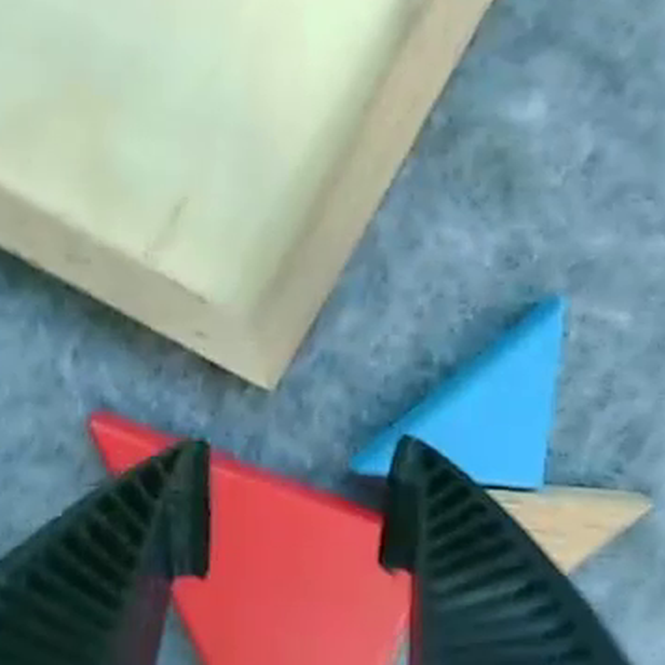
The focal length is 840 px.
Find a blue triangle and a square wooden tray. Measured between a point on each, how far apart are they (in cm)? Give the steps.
Blue triangle: pixel (490, 418), depth ~ 14.7 cm
Square wooden tray: pixel (172, 107), depth ~ 14.6 cm
Offset across the image ~ 7.8 cm
Depth offset = 14.7 - 14.6 = 0.1 cm
Straight-line distance = sqrt(offset across the image**2 + depth offset**2) = sqrt(7.8**2 + 0.1**2) = 7.8 cm
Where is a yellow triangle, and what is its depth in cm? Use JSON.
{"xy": [572, 522], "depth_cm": 15.2}
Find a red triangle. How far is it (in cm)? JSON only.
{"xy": [297, 615], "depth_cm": 15.8}
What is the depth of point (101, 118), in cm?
14.6
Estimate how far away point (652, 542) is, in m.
0.158
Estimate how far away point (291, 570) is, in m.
0.156
